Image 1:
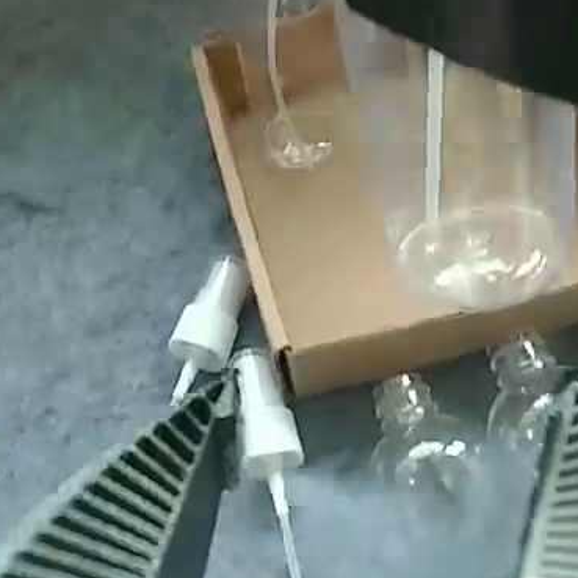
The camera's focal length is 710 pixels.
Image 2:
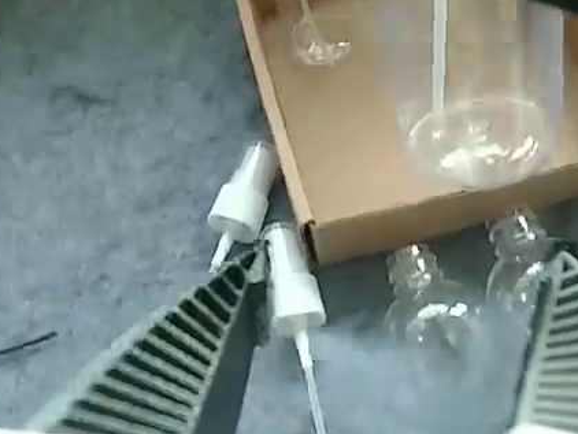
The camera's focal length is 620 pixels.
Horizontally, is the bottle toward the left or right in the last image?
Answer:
Right.
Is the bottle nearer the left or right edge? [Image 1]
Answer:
Right.
